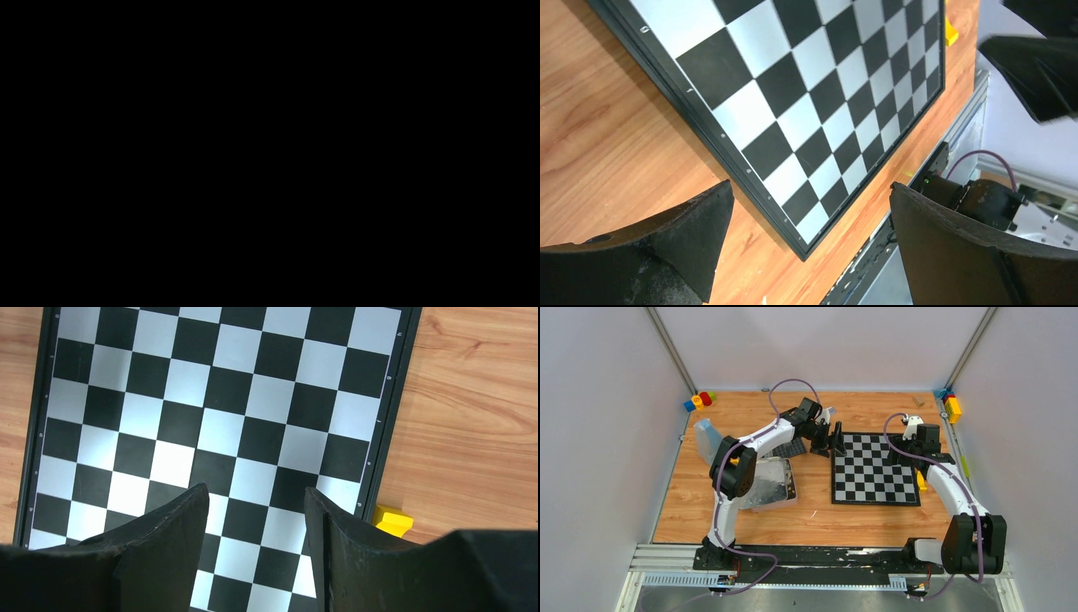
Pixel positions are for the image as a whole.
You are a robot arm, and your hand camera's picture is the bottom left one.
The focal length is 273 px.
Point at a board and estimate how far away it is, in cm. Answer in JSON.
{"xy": [209, 434], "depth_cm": 23.5}
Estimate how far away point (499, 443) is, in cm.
23.6
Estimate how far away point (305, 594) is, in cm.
23.7
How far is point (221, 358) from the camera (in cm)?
23.0
